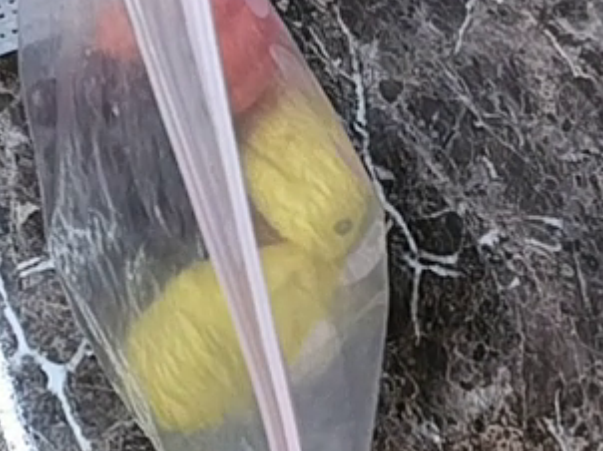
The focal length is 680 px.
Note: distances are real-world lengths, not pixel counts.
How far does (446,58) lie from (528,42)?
6.4 centimetres

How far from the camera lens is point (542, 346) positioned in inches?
15.01

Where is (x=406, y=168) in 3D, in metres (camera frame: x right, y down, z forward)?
(0.064, -0.035, 0.415)

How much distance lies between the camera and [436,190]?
411 millimetres

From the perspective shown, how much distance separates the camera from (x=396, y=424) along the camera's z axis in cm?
36.5

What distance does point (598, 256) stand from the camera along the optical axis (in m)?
0.40

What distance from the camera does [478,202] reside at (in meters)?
0.41

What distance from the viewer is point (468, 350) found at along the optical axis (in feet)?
1.25

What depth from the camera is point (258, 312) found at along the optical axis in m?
0.09

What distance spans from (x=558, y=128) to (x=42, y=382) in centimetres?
35.8

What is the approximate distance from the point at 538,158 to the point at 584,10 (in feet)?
0.45

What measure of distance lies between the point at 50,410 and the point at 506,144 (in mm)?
321

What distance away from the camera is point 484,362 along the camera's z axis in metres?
0.38

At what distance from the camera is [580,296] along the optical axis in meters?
0.39

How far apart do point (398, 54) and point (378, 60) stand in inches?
0.58

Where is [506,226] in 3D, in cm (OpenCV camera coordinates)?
(12.5, 0.0, 40.5)

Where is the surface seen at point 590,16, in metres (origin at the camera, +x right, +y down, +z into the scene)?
(0.214, -0.155, 0.462)
